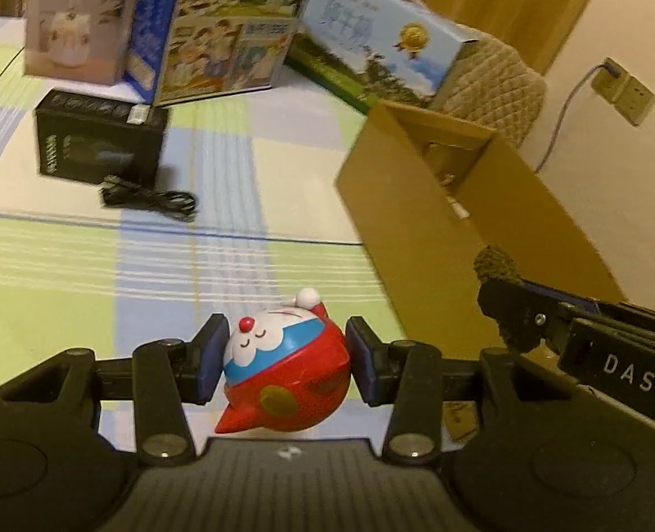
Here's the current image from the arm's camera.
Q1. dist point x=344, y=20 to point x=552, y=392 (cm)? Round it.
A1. 67 centimetres

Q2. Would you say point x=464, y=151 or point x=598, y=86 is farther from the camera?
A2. point x=598, y=86

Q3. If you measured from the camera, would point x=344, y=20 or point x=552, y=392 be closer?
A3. point x=552, y=392

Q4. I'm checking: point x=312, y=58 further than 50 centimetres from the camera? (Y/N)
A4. Y

